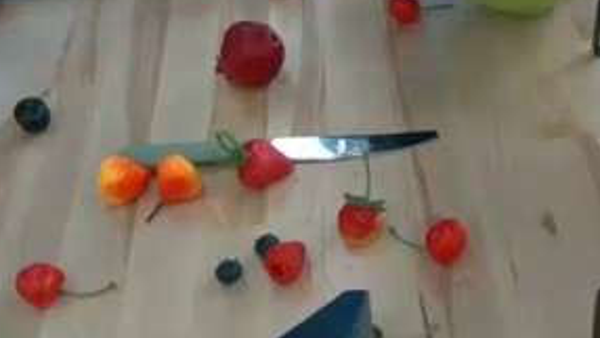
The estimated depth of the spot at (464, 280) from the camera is 37.6cm.
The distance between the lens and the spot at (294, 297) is 39.6cm.
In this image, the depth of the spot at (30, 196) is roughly 50.5cm.
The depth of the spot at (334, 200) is 43.8cm.
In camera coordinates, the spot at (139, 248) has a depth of 44.8cm.
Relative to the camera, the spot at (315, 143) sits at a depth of 47.5cm.
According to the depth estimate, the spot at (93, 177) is 50.4cm from the camera.
